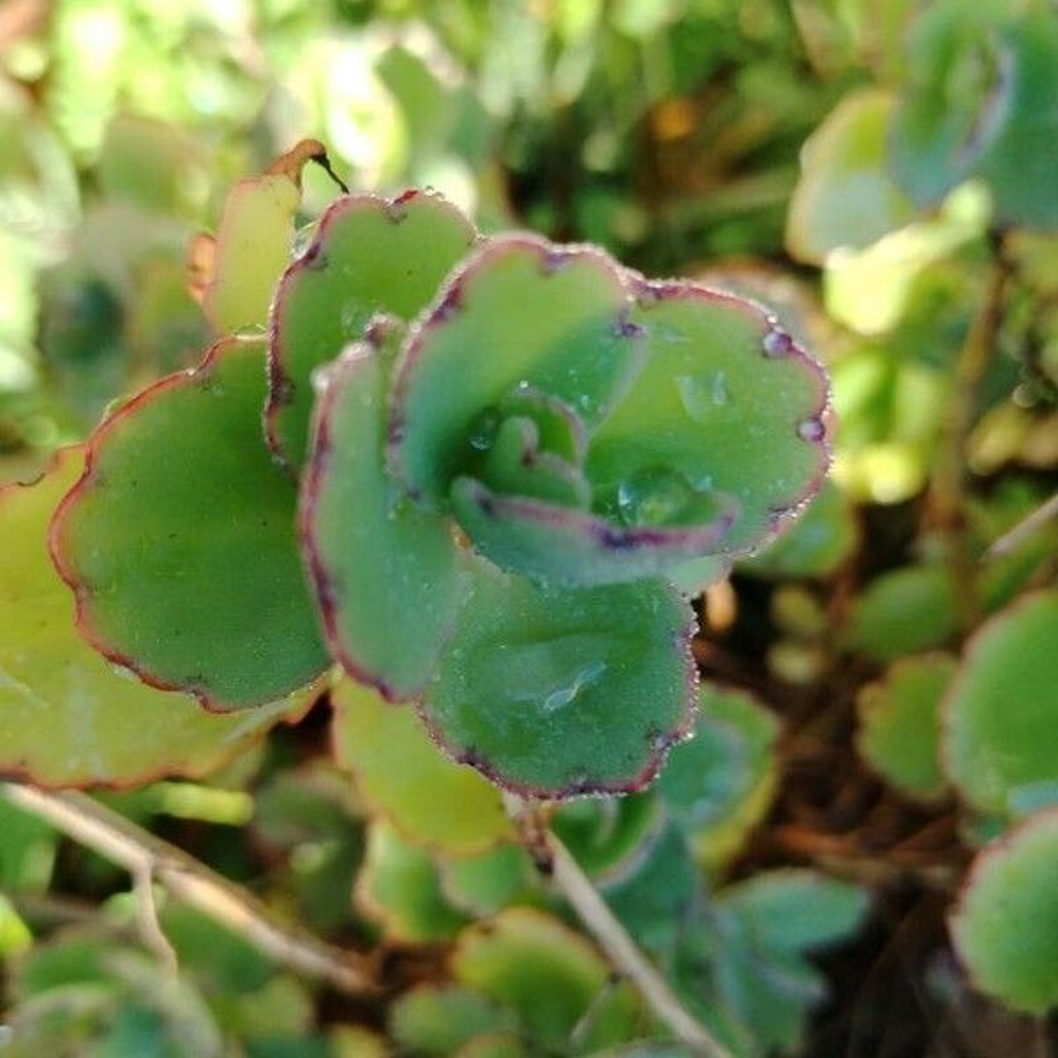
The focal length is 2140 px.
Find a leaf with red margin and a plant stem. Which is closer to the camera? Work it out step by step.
Leaf with red margin: pixel (374, 533), depth: about 14.9 cm
Plant stem: pixel (960, 429), depth: about 28.0 cm
Depths: 14.9 < 28.0
Answer: leaf with red margin
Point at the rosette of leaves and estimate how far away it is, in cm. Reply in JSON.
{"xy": [455, 494], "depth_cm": 15.2}
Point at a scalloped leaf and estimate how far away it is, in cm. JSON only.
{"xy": [193, 540], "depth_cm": 16.5}
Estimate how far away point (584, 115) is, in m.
0.351
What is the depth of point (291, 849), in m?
0.283
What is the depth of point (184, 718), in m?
0.184
